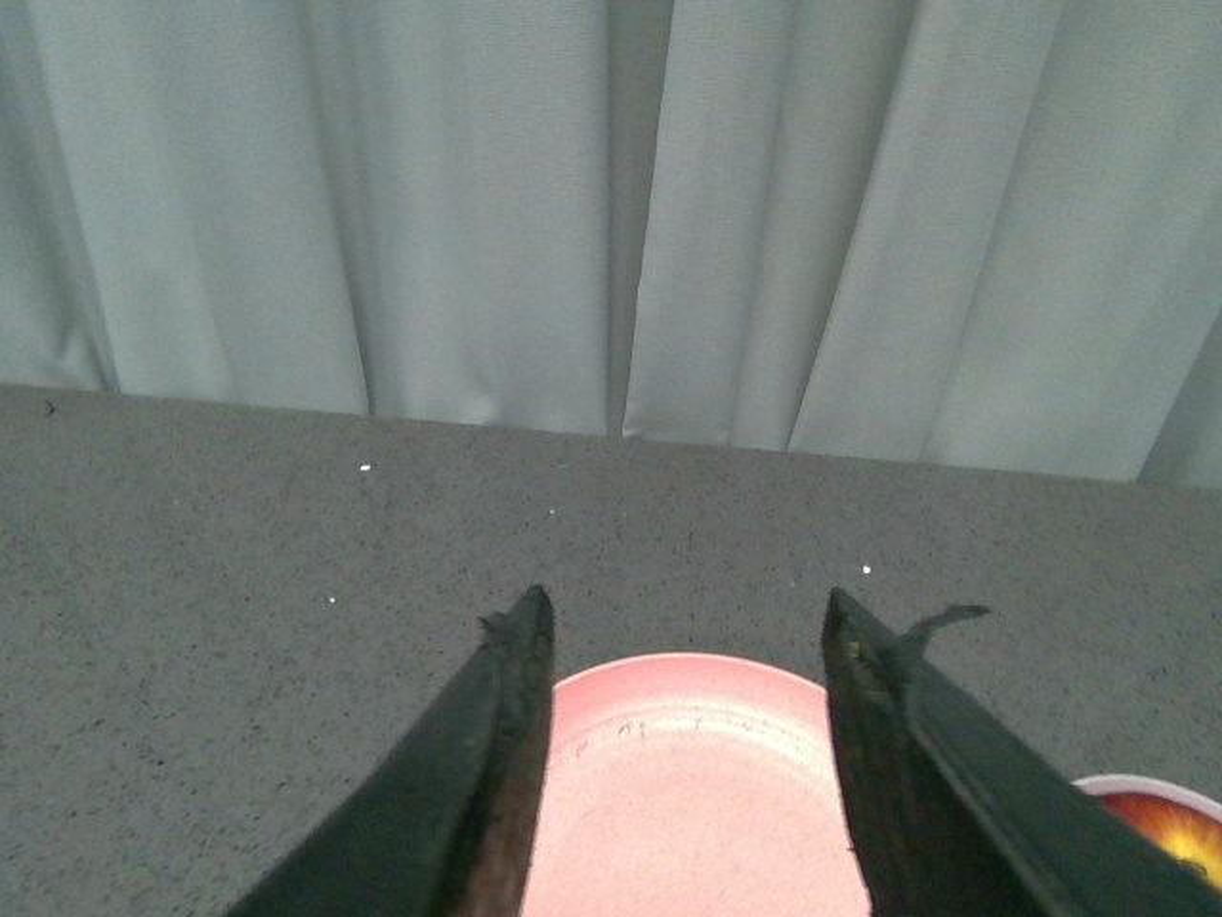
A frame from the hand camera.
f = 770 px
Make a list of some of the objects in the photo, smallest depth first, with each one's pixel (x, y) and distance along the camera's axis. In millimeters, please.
red yellow apple: [1186, 833], 278 mm
white bowl: [1186, 824], 281 mm
pink plate: [676, 784], 343 mm
gray curtain: [946, 232], 477 mm

